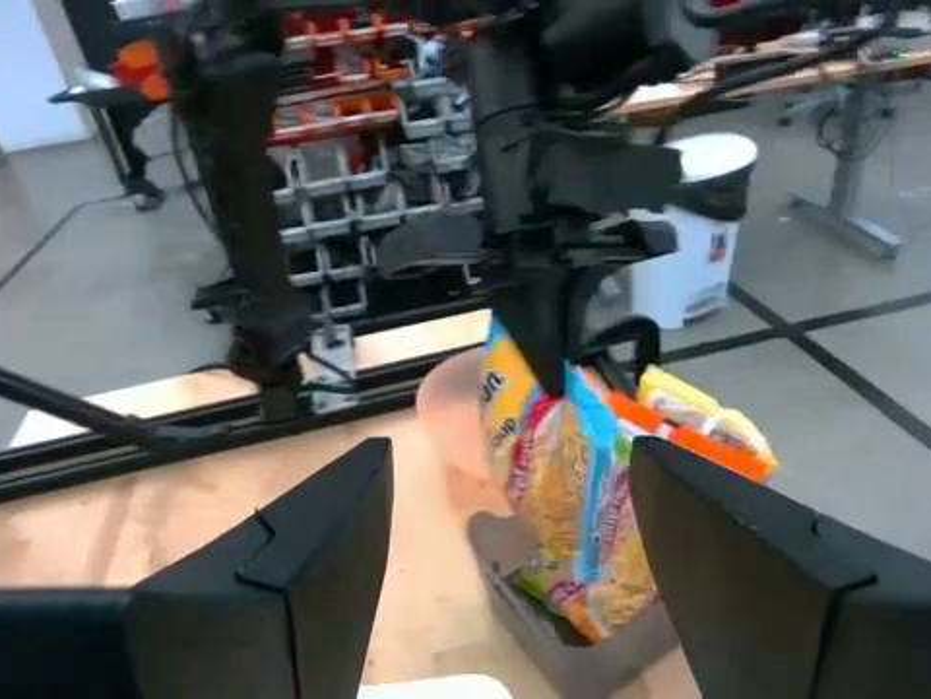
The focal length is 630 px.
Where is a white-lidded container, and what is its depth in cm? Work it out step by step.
Pixel: (681, 280)
Edges: (669, 328), (710, 134)
Span in pixels = sqrt((710 - 669)**2 + (328 - 134)**2) = 198 px
Real span ~ 69.0 cm
Distance = focal length * real span / span in pixels = 630 * 69.0 / 198 = 219.5 cm
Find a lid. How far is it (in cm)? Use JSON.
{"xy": [720, 154], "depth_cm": 206.4}
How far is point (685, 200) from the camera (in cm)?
200.9
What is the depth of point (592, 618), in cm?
43.5
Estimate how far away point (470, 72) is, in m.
0.355
